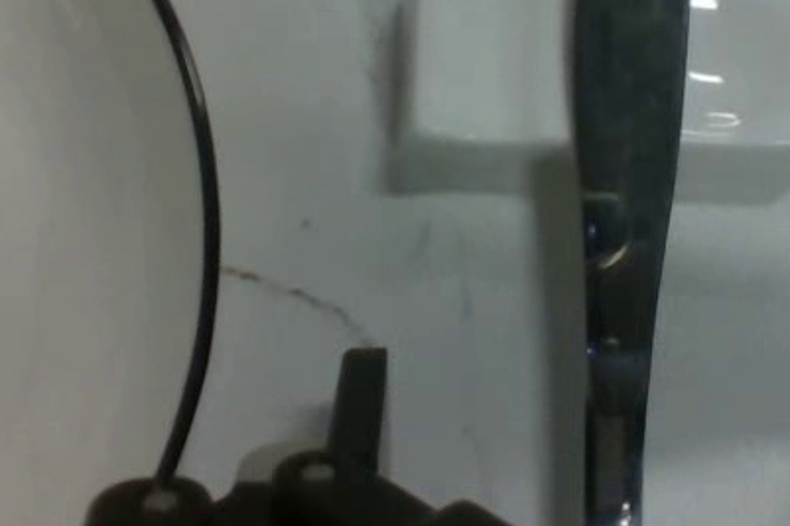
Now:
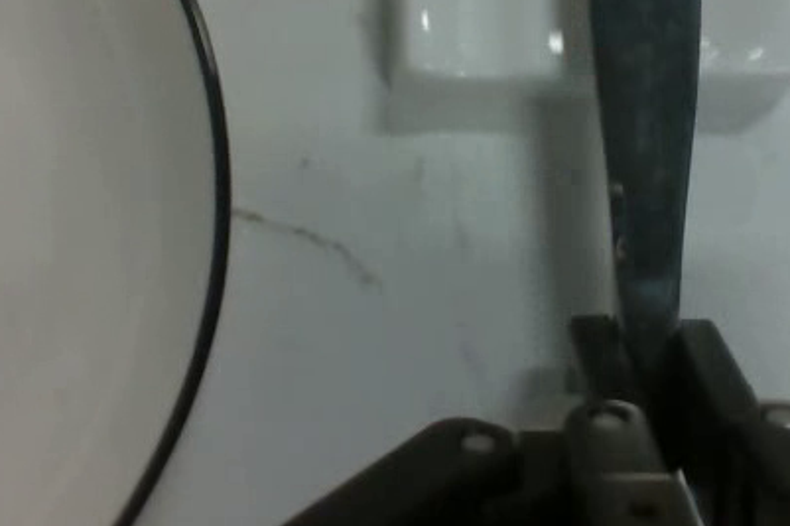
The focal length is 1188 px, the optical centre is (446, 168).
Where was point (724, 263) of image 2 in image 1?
[744, 343]
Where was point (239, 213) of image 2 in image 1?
[231, 272]
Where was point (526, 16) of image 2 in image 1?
[539, 79]
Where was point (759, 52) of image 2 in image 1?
[786, 121]
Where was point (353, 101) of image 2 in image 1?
[359, 158]
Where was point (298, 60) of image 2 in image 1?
[303, 113]
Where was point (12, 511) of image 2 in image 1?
out of view
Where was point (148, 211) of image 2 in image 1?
[140, 268]
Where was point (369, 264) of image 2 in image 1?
[368, 331]
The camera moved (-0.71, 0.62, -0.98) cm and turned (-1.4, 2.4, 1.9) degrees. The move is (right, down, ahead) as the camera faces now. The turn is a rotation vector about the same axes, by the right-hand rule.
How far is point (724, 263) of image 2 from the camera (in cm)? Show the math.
Same point in image 1: (744, 343)
Lens distortion: small
Without the rotation = (744, 343) rotated by (1.4, -2.4, -1.9) degrees = (696, 303)
Disparity in y = 303 - 263 = 40 px
Pixels from centre = 303 - 168 = 135 px
Depth = (focal length × move down - pixels from centre × move ahead) / disparity = (1188 × 0.62 - 135 × (-0.98)) / 40 = (736.56 - (-132.3)) / 40 = 868.86 / 40 = 21.7 cm
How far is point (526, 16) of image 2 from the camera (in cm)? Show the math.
Same point in image 1: (539, 79)
Lens distortion: small
Without the rotation = (539, 79) rotated by (1.4, -2.4, -1.9) degrees = (486, 48)
Disparity in x = 486 - 526 = -40 px
Pixels from centre = 486 - 446 = 40 px
Depth = (focal length × move right - pixels from centre × move ahead) / disparity = (1188 × (-0.71) - 40 × (-0.98)) / (-40) = (-843.48 - (-39.2)) / (-40) = -804.28 / (-40) = 20.1 cm
